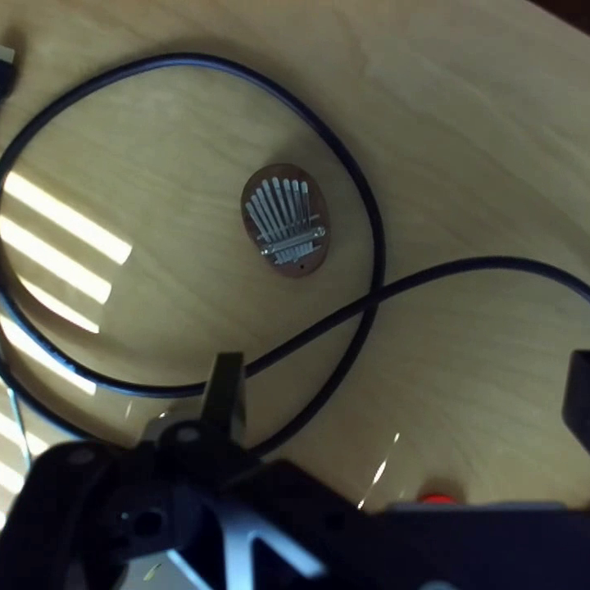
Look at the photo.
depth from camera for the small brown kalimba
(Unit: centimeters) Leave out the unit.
36.2

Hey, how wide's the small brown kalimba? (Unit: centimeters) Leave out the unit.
5.1

